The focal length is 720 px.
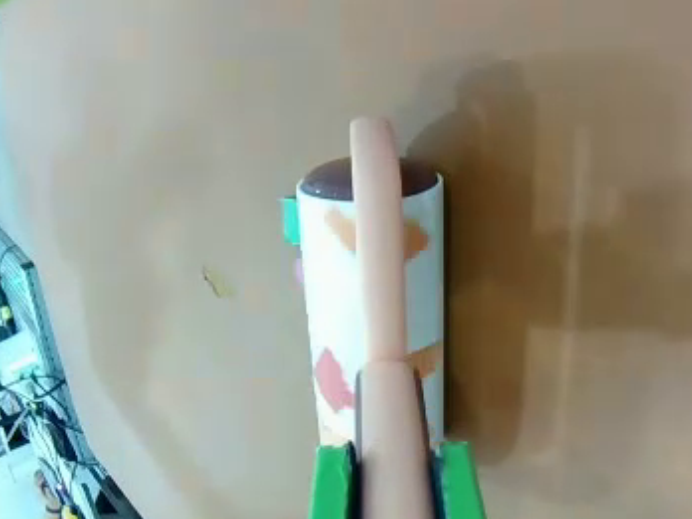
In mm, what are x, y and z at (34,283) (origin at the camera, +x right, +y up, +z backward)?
(-815, -49, -1775)

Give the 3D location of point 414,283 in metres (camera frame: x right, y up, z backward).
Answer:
(0.020, -0.007, -0.215)

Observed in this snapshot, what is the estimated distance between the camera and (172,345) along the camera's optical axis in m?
0.516

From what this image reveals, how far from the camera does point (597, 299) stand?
0.187m

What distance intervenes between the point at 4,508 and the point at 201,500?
11.472ft

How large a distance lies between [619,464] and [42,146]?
70.6cm

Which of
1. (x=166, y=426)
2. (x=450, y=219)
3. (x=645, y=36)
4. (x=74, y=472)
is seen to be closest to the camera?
(x=645, y=36)

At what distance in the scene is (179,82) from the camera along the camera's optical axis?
0.394 metres

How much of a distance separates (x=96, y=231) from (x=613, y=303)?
0.533 m

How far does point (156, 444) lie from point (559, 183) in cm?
53.7

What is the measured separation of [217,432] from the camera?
0.477 m

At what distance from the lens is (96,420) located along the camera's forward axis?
841mm

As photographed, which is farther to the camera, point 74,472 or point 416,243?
point 74,472

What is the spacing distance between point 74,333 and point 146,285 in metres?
0.325

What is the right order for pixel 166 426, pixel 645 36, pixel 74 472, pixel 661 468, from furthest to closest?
pixel 74 472, pixel 166 426, pixel 661 468, pixel 645 36

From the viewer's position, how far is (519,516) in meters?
0.231

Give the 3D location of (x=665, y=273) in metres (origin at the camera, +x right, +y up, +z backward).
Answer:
(0.078, -0.002, -0.166)

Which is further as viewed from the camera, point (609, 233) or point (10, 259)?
point (10, 259)

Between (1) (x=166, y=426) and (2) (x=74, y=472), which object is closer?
(1) (x=166, y=426)

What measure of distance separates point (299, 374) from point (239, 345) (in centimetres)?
6.9

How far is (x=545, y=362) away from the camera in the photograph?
0.208 meters

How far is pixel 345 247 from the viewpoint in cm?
21.2

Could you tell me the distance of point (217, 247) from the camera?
400 mm
